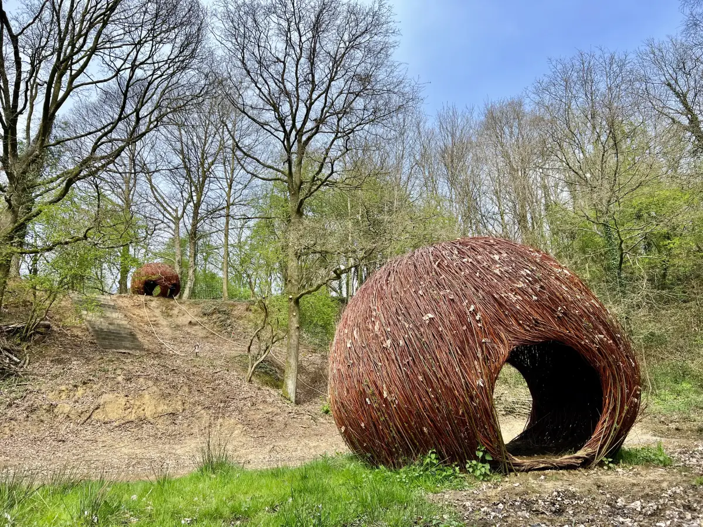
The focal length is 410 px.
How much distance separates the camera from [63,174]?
1178 centimetres

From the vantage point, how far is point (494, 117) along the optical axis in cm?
2127

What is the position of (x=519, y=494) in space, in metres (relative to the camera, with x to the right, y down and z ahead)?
(1.41, 1.93, 3.46)

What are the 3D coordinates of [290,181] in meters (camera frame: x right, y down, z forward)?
(-2.09, -2.81, 14.24)

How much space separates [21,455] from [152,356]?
256 inches

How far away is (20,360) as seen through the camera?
10531 millimetres

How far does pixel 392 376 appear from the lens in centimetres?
421

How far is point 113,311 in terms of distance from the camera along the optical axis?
57.0 ft

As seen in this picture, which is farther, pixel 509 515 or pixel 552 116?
pixel 552 116

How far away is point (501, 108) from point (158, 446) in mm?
21322

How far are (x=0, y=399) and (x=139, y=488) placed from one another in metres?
7.38

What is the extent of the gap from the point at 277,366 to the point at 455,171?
1307 centimetres

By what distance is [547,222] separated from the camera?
1792cm

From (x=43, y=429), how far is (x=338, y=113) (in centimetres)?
1146

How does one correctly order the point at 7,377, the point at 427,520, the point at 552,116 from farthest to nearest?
the point at 552,116 > the point at 7,377 > the point at 427,520

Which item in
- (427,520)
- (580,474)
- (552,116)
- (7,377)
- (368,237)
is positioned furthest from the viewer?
(552,116)

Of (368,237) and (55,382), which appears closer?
(55,382)

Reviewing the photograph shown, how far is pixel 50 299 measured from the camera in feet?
41.5

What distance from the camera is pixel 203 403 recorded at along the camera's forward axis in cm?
1122

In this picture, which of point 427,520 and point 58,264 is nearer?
point 427,520

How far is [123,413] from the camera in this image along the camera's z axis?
979cm

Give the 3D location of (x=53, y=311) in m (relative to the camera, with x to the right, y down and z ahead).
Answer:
(-10.12, 1.62, 14.05)

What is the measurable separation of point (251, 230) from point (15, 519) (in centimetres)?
1750
